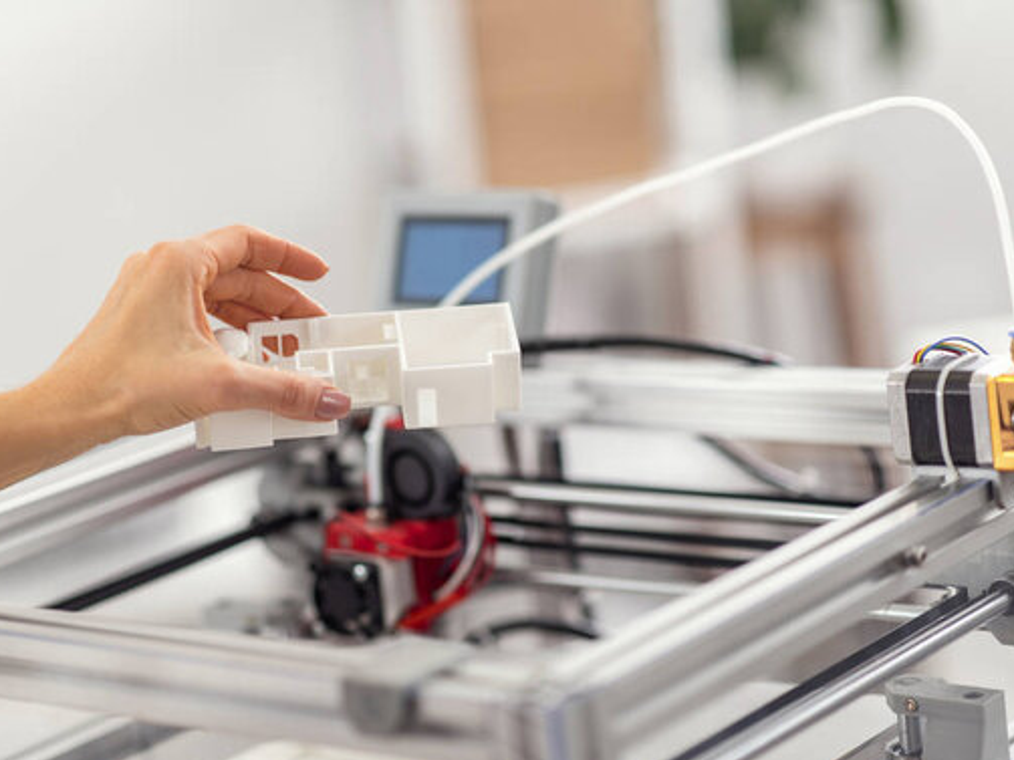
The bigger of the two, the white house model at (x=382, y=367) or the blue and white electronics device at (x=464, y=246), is the white house model.
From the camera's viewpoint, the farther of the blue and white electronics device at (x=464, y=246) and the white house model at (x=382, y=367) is the blue and white electronics device.
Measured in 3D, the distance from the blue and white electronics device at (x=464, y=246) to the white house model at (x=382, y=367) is forty-two centimetres.
